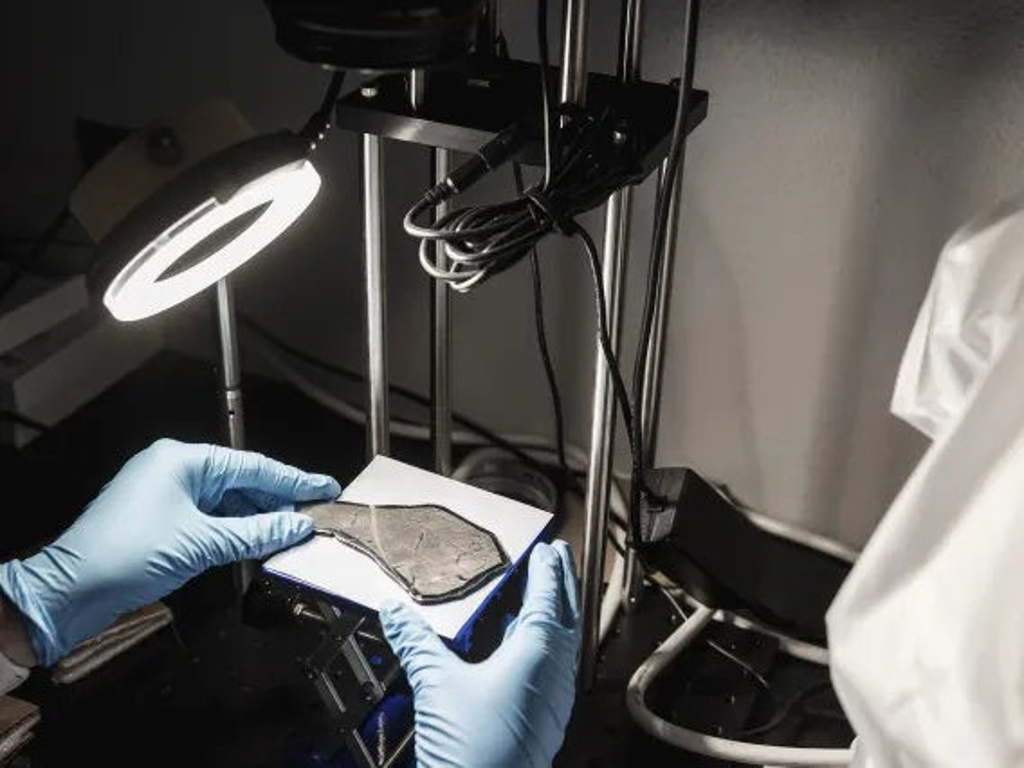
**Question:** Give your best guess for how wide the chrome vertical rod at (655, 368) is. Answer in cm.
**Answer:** 1.3 centimeters

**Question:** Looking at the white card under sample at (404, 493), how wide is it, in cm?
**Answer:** Something like 11.6 centimeters.

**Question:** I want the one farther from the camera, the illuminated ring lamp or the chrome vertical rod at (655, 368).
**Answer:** I'd go with the chrome vertical rod.

